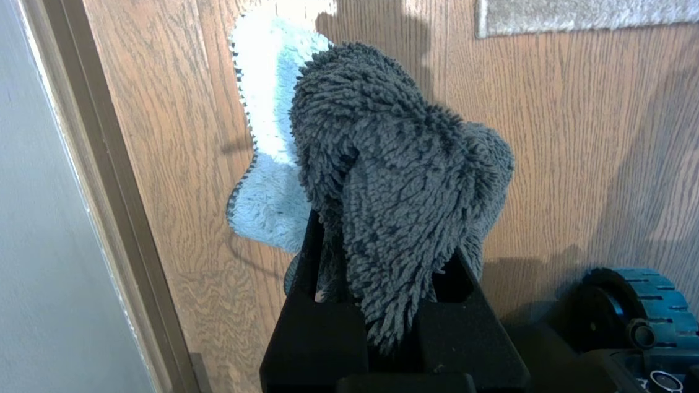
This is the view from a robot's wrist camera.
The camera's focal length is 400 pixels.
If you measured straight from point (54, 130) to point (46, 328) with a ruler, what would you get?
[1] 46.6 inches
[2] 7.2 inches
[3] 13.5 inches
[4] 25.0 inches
[2] 7.2 inches
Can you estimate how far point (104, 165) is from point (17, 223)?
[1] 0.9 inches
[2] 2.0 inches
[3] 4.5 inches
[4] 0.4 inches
[3] 4.5 inches
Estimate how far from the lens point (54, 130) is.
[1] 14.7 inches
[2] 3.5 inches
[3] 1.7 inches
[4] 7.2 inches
[1] 14.7 inches
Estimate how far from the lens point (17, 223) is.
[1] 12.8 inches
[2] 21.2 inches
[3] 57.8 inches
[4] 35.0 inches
[1] 12.8 inches
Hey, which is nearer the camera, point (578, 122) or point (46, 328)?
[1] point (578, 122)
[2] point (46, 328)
[2] point (46, 328)
